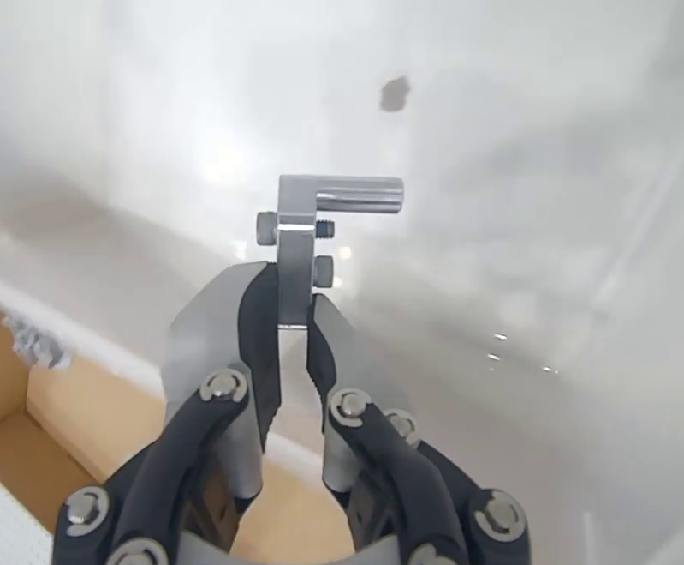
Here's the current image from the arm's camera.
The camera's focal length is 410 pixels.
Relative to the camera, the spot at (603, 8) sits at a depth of 0.138 metres.
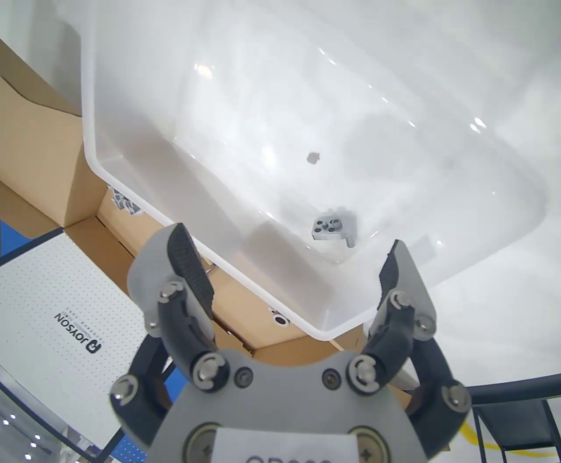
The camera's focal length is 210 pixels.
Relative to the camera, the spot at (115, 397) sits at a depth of 0.062 metres.
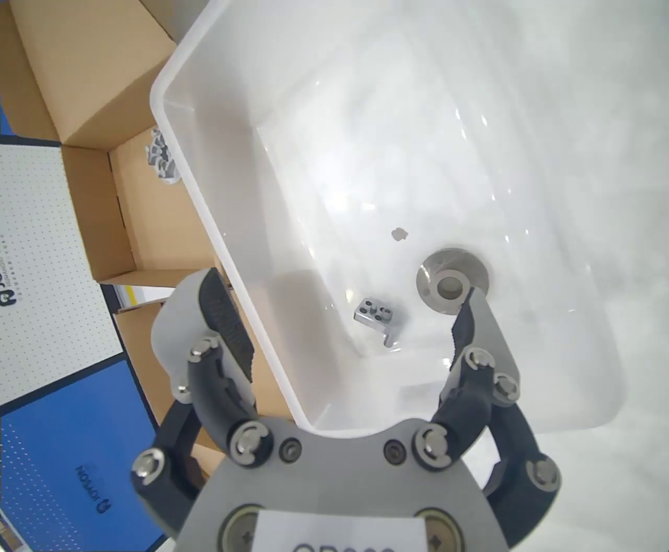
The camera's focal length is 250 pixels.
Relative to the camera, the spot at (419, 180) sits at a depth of 0.194 metres.
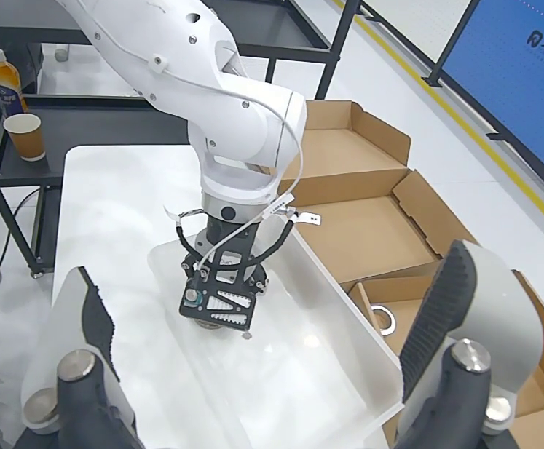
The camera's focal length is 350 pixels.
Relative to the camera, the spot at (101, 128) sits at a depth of 0.930 metres.
